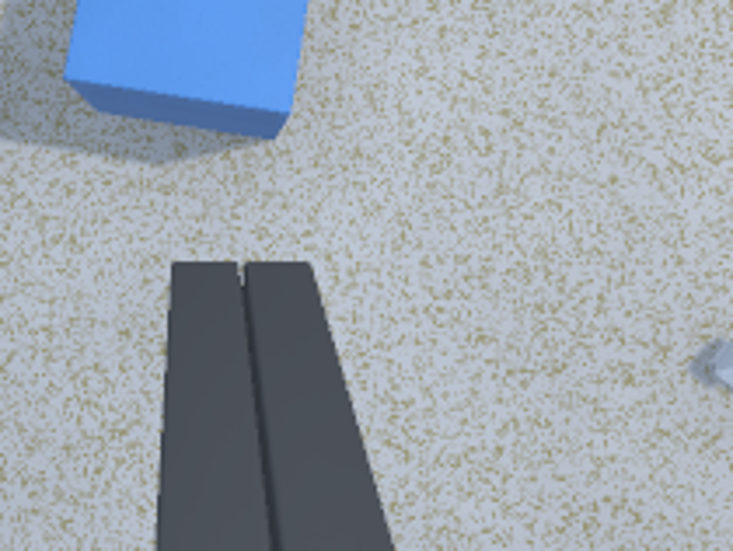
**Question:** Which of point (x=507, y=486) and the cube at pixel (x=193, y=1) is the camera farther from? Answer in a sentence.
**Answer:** It would be point (x=507, y=486).

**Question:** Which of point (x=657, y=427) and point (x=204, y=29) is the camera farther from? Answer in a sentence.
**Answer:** It would be point (x=657, y=427).

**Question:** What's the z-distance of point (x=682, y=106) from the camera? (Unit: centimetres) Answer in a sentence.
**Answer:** That's 26.1 cm.

